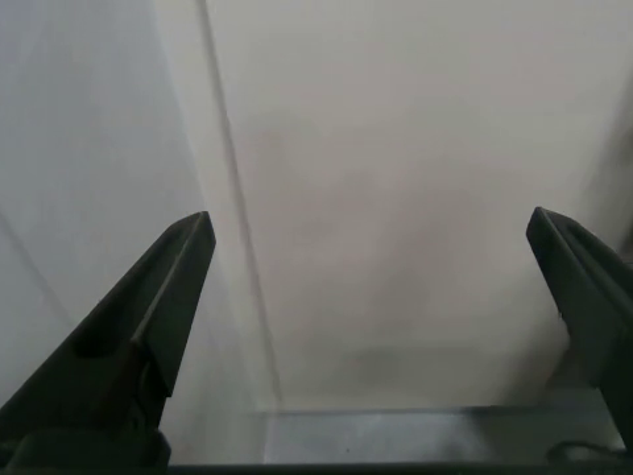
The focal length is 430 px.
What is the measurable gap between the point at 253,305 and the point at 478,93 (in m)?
0.32

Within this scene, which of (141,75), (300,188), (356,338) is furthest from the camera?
(356,338)

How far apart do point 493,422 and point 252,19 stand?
739mm

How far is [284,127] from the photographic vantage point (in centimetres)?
34.2

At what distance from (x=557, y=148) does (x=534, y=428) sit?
1.882 feet

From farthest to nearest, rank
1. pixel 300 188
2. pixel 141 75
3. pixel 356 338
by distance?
pixel 356 338 → pixel 300 188 → pixel 141 75

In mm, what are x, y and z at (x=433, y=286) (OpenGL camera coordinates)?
(132, -55, -476)

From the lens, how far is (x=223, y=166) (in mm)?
364

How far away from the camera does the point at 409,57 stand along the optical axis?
1.004 ft

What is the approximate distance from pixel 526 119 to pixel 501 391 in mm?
479

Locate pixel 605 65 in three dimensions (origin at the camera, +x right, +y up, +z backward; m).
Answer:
(0.219, 0.131, -0.310)

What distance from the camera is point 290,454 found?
73.1cm

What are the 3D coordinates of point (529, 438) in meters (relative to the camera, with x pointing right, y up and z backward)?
(0.367, -0.347, -0.707)

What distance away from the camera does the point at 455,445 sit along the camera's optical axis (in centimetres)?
70.4

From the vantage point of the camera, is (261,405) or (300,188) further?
(261,405)

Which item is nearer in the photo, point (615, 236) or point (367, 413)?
point (615, 236)

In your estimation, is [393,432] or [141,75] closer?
[141,75]

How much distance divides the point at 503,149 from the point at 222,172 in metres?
0.24

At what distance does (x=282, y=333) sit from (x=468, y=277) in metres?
0.23

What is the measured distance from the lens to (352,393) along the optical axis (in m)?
0.65

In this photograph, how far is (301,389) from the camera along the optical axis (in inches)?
24.94

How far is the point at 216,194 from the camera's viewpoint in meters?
0.38

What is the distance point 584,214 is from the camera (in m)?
0.41
